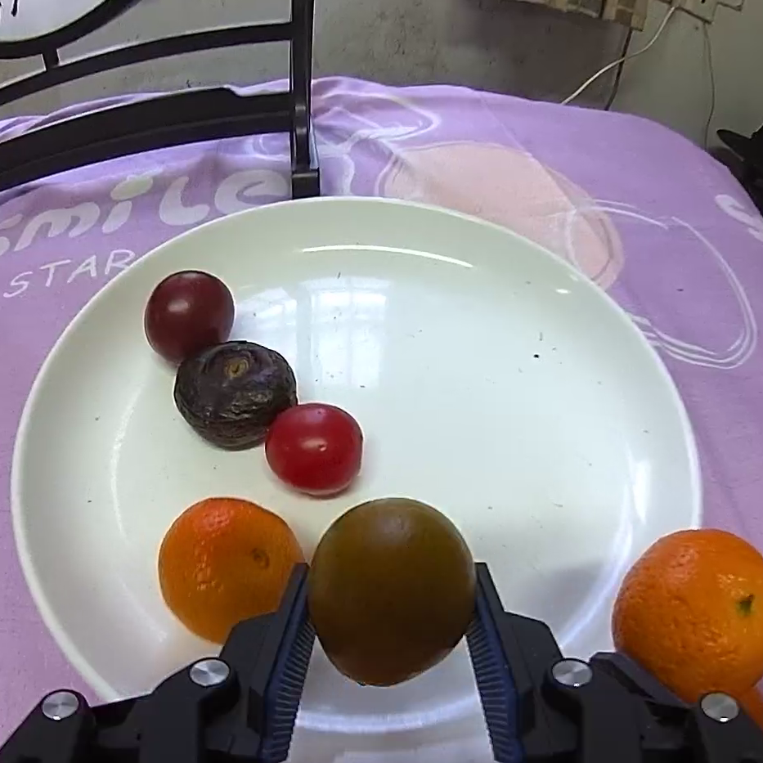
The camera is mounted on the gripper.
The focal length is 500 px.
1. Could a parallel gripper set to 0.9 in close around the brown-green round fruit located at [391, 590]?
Nope
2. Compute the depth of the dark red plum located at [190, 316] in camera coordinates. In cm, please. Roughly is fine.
18 cm
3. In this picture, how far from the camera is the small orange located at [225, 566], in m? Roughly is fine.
0.13 m
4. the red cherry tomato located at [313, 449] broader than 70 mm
Nope
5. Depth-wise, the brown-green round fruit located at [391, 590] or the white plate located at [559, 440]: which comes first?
The brown-green round fruit
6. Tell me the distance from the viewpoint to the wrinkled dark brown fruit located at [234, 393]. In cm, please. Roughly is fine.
17 cm
